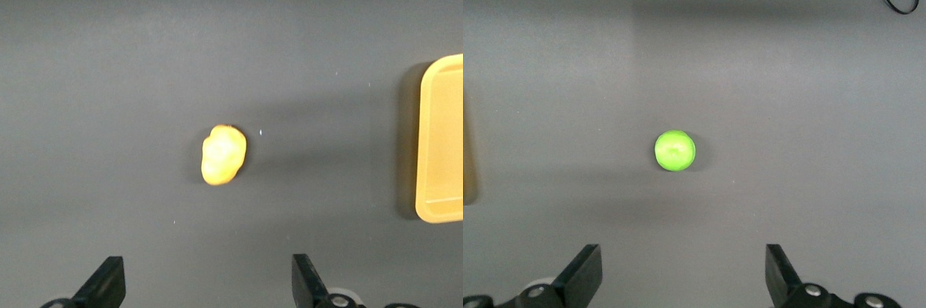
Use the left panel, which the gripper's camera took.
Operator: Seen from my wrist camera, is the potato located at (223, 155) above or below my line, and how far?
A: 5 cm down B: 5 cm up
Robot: B
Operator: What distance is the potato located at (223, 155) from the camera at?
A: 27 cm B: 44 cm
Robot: B
